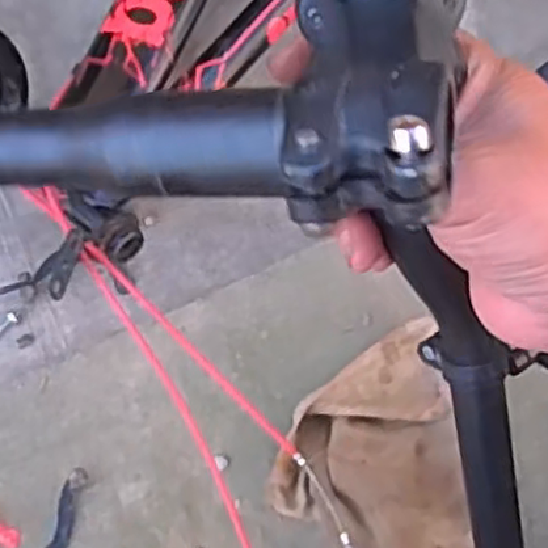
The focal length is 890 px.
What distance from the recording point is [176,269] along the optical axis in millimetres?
797

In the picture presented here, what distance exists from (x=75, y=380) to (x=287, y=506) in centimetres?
21.2

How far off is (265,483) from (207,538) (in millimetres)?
66

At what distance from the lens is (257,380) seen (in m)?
0.785

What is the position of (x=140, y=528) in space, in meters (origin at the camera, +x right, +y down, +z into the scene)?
(-0.110, 0.211, 0.739)

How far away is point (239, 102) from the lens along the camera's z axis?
0.719 ft

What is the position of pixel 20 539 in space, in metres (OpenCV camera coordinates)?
(-0.208, 0.218, 0.734)

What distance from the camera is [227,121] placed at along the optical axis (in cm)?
21.9

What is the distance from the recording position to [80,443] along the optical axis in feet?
2.486

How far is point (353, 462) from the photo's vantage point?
71.3 cm

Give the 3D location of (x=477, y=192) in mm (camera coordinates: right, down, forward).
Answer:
(60, -24, 261)

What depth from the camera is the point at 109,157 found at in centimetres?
22.9

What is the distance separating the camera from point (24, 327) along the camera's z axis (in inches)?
30.82

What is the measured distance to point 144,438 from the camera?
0.758 m

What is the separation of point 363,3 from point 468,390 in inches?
6.48
